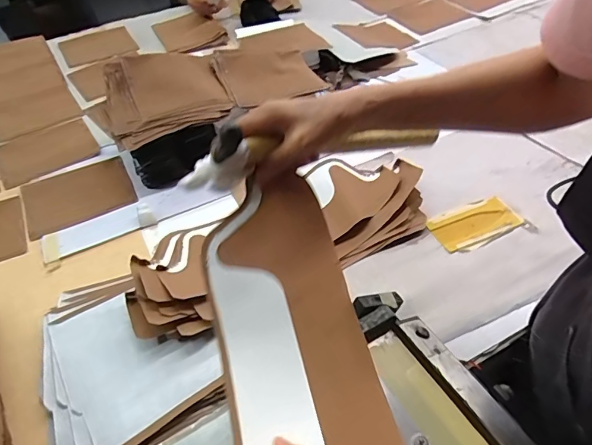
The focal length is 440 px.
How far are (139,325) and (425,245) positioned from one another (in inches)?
16.60

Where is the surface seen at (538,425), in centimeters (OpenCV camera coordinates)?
(24.9, 20.8, 45.2)

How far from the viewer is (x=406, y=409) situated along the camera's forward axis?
388mm

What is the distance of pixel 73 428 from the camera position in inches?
19.93

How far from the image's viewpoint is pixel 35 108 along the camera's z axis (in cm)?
101.2

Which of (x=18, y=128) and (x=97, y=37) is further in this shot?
(x=97, y=37)

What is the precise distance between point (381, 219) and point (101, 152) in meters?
0.573

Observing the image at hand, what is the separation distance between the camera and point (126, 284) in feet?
2.109

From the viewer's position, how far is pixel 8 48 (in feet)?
3.864

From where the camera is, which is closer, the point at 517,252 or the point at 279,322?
the point at 279,322

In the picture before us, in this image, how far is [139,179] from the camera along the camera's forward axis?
79.6 cm

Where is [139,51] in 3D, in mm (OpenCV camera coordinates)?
(-432, -471, 1213)

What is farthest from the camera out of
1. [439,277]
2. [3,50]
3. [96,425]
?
[3,50]

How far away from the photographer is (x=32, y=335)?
1.999ft

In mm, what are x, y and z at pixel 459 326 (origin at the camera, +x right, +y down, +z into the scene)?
(211, 135, 568)

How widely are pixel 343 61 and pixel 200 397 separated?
81.8 centimetres

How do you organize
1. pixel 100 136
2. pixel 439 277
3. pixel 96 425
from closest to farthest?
pixel 96 425, pixel 439 277, pixel 100 136

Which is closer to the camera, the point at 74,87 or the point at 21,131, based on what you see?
the point at 21,131

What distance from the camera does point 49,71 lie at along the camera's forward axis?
1.144 metres

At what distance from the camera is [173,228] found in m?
0.733

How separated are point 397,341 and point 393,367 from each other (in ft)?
0.086

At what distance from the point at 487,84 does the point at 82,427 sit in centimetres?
56.5

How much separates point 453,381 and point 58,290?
1.849ft
